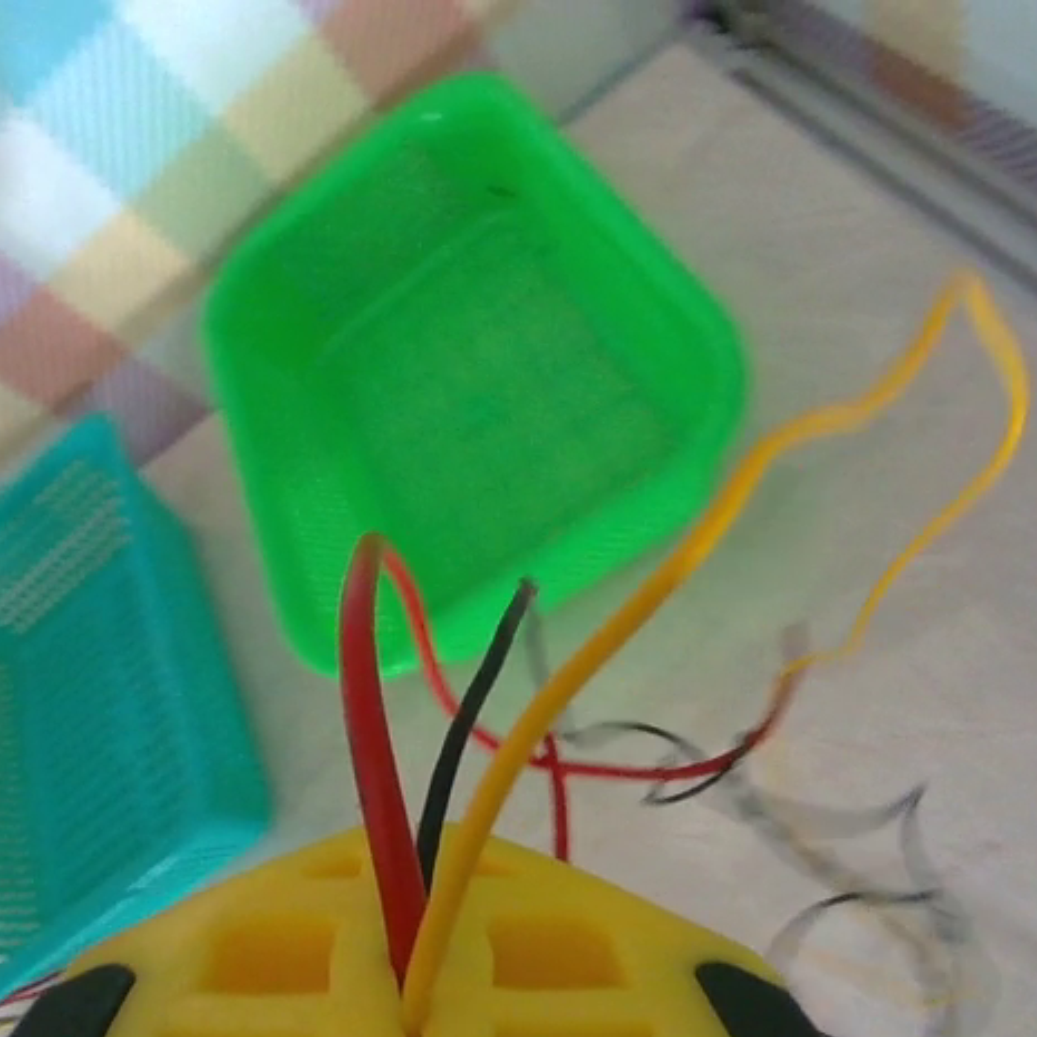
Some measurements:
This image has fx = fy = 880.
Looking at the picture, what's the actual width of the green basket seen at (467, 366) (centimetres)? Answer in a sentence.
For the green basket seen at (467, 366), the width is 26.3 cm.
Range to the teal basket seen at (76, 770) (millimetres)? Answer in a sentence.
Looking through the camera, the teal basket seen at (76, 770) is about 641 mm away.
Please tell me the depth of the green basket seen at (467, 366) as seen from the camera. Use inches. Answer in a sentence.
The z-distance from the camera to the green basket seen at (467, 366) is 23.3 in.
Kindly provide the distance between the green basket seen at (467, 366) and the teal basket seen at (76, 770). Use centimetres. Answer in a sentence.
In the real scene, the green basket seen at (467, 366) and the teal basket seen at (76, 770) are separated by 40.5 cm, point to point.
